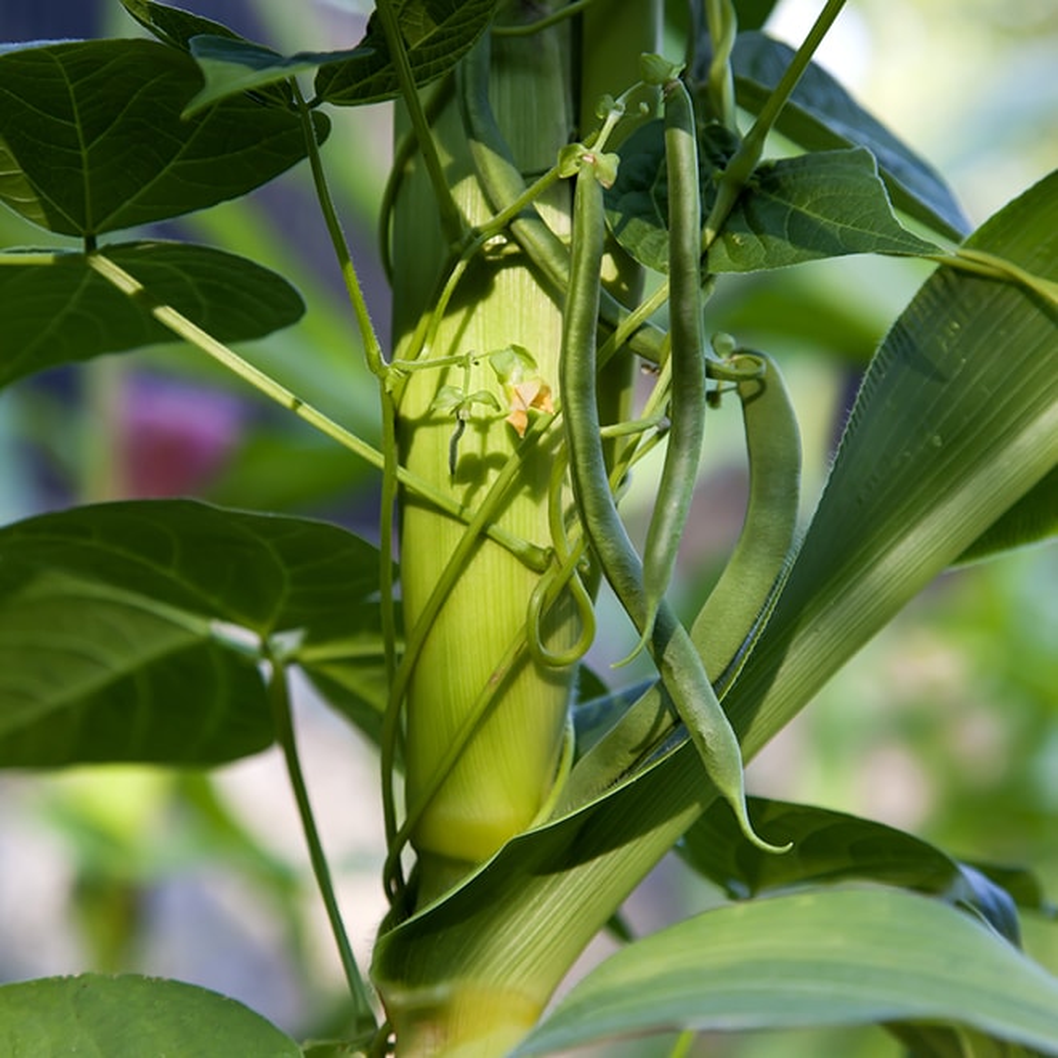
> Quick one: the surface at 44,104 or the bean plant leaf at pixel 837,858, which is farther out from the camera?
Comparing the surface at 44,104 and the bean plant leaf at pixel 837,858, the more distant object is the bean plant leaf at pixel 837,858.
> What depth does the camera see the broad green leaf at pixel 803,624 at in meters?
The distance between the lens and the broad green leaf at pixel 803,624 is 0.371 m.
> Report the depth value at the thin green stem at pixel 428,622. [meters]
The distance between the camera and the thin green stem at pixel 428,622 comes out to 0.366 m.
